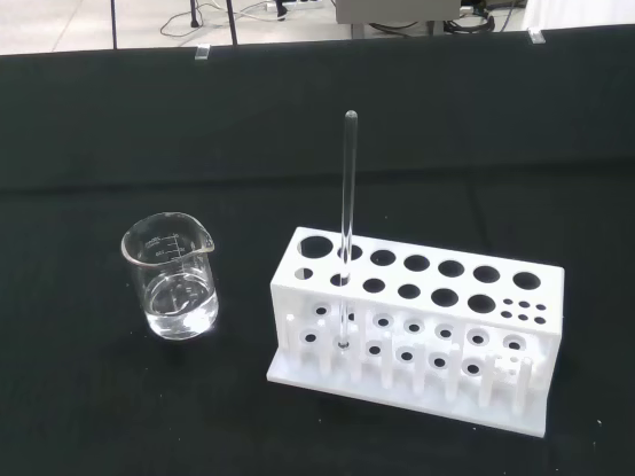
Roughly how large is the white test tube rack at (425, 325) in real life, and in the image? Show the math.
Actual size ≈ 22.7 cm
Edge pixels: (273, 303), (557, 353)
Size in the image = sqrt((557 - 273)^2 + (353 - 303)^2) = 288 px
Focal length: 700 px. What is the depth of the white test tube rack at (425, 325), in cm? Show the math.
Distance from the camera = focal length * actual size / size in the image = 700 * 22.7 / 288 = 55.2 cm
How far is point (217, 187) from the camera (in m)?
0.800
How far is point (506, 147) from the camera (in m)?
0.844
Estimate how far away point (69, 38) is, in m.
2.741
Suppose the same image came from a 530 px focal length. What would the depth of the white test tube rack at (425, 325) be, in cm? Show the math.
Distance from the camera = focal length * actual size / size in the image = 530 * 22.7 / 288 = 41.8 cm
